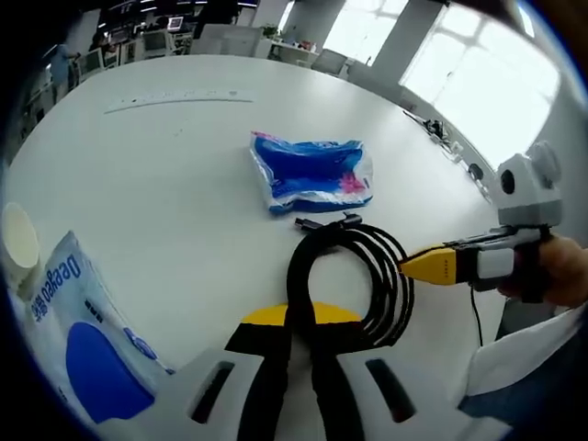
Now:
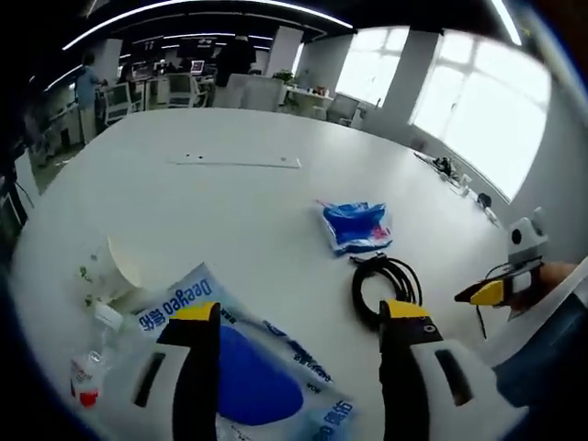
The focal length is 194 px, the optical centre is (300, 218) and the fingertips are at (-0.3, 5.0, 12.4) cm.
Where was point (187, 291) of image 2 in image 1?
[55, 273]
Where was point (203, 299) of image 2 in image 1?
[70, 284]
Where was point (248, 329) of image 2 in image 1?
[114, 333]
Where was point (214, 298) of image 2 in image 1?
[81, 282]
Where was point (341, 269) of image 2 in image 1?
[280, 237]
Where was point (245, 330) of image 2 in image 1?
[112, 333]
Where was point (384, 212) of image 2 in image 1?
[361, 154]
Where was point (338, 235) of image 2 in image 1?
[278, 182]
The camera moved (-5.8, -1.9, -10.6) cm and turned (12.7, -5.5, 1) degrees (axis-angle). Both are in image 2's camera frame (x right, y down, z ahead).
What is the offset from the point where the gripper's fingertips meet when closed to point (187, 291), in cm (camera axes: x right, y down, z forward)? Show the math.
Same point in image 1: (55, 273)
Lens distortion: too large to triangulate
Estimated depth: about 15.3 cm
Right of the camera: about -10.8 cm
Down from the camera: about 7.0 cm
From the fingertips = (right, down, depth) - fingertips = (-10.8, 7.0, 15.3) - (-0.3, 5.0, 12.4) = (-10.5, 2.0, 2.9) cm
Between the fingers? no
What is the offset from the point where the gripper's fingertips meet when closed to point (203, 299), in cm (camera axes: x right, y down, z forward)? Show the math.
Same point in image 1: (70, 284)
Lens distortion: too large to triangulate
Estimated depth: about 16.1 cm
Right of the camera: about -9.5 cm
Down from the camera: about 8.0 cm
From the fingertips = (right, down, depth) - fingertips = (-9.5, 8.0, 16.1) - (-0.3, 5.0, 12.4) = (-9.2, 3.0, 3.7) cm
Between the fingers? no
